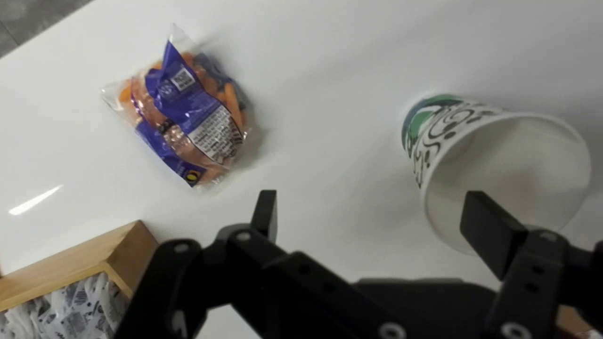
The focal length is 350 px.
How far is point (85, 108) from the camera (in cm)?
29.1
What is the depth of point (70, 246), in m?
0.352
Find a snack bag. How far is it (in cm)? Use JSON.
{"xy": [176, 101], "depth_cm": 25.1}
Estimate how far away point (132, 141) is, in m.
0.303
